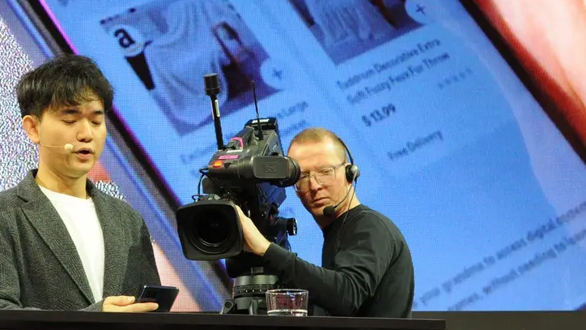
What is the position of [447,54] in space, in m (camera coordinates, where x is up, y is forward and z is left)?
(0.34, 3.33, -0.47)

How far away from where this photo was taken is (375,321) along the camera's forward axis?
1880mm

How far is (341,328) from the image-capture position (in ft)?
6.18

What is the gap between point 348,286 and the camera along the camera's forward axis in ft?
7.36

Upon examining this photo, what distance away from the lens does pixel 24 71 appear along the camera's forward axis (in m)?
3.03

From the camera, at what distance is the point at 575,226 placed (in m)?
3.35

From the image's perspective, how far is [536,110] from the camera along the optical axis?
3367 millimetres

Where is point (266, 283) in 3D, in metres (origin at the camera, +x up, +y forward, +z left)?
(-0.23, 2.07, 0.05)

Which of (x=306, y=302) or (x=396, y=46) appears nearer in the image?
(x=306, y=302)

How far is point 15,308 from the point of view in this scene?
5.96 ft

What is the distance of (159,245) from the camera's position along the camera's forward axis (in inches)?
120

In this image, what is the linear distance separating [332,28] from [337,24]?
2 cm

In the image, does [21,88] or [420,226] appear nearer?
[21,88]

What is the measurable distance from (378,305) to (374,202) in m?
0.82

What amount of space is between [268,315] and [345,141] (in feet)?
4.78

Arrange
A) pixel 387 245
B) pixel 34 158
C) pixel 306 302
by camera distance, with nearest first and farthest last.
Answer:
pixel 306 302 → pixel 387 245 → pixel 34 158

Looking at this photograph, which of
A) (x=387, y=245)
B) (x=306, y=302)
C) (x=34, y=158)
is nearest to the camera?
(x=306, y=302)

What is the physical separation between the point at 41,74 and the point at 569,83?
1758 mm

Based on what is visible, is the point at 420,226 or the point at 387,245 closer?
the point at 387,245

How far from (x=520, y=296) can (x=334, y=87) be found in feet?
2.79

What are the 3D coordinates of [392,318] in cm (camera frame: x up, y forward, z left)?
(-30, 208, -19)

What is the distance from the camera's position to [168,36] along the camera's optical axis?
10.4 ft

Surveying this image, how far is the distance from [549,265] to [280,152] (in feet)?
4.63
